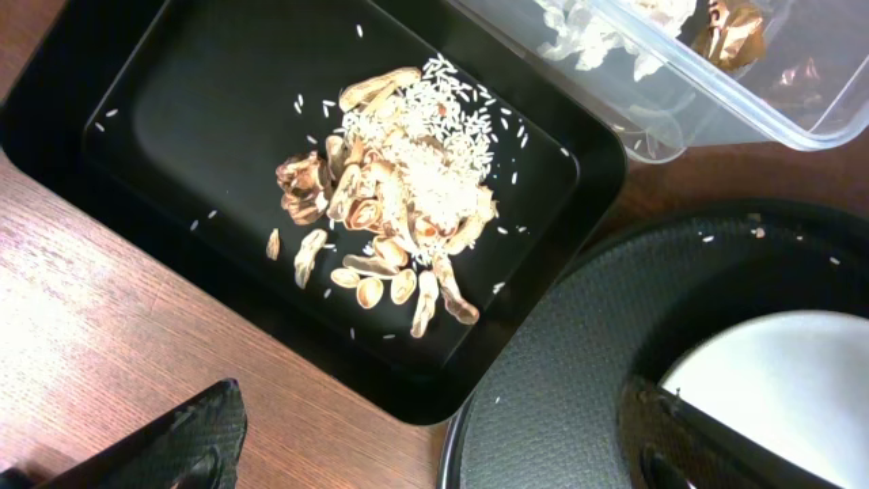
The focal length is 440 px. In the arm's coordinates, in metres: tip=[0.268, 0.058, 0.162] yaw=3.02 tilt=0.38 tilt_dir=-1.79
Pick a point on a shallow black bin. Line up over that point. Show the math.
Shallow black bin: pixel (200, 65)
Where the gripper would land: (422, 281)
Error right in the picture ≈ -0.128 m
Error up in the picture ≈ 0.122 m
Picture right, in the arm's axes = (cos(yaw), sin(yaw)) = (cos(3.02), sin(3.02)) = (-0.993, 0.121)
Picture up, in the arm's axes = (-sin(yaw), cos(yaw)) = (-0.121, -0.993)
Move = error right * picture right + error up * picture up = -0.128 * (-0.993, 0.121) + 0.122 * (-0.121, -0.993) = (0.112, -0.137) m
Target = tip + move = (0.268, 0.058) + (0.112, -0.137) = (0.380, -0.079) m
Distance to move = sqrt(0.112^2 + (-0.137)^2) = 0.177 m
Already lined up (within 0.02 m)? 0.177 >= 0.02, so no
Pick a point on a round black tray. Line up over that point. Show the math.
Round black tray: pixel (728, 264)
Where the gripper would land: (422, 281)
Error right in the picture ≈ 0.191 m
Error up in the picture ≈ 0.010 m
Picture right, in the arm's axes = (cos(yaw), sin(yaw)) = (cos(3.02), sin(3.02)) = (-0.993, 0.121)
Picture up, in the arm's axes = (-sin(yaw), cos(yaw)) = (-0.121, -0.993)
Move = error right * picture right + error up * picture up = 0.191 * (-0.993, 0.121) + 0.010 * (-0.121, -0.993) = (-0.191, 0.013) m
Target = tip + move = (0.268, 0.058) + (-0.191, 0.013) = (0.077, 0.071) m
Distance to move = sqrt((-0.191)^2 + 0.013^2) = 0.191 m
Already lined up (within 0.02 m)? 0.191 >= 0.02, so no
